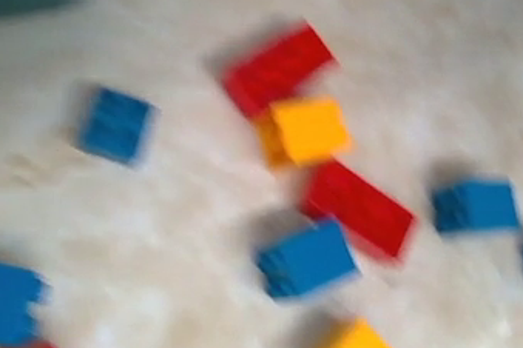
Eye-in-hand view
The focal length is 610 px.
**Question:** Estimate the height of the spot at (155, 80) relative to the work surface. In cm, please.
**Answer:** 0.0 cm

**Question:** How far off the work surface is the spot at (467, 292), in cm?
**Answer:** 0.0 cm

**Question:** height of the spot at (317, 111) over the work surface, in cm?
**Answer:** 3.1 cm

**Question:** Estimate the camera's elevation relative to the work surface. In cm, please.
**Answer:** 32.3 cm

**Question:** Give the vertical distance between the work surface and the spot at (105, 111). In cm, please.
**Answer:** 2.0 cm

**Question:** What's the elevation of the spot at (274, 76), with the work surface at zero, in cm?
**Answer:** 2.1 cm

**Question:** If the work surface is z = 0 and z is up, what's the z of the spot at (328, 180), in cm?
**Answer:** 2.0 cm

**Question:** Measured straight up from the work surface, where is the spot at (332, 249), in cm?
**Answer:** 3.1 cm

